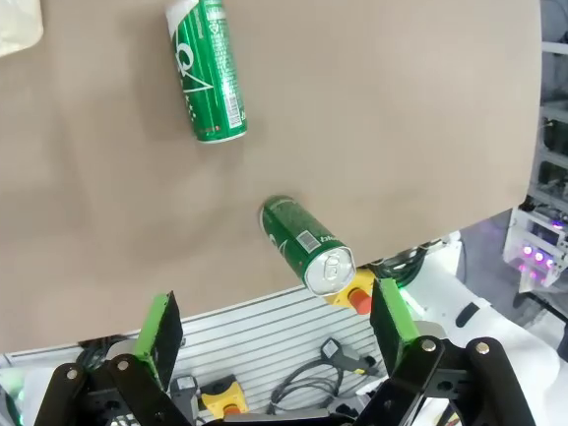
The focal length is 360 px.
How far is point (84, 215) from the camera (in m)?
0.358
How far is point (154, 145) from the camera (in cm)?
36.6
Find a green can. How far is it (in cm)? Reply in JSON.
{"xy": [197, 18], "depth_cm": 28.1}
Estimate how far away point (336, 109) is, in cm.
45.4
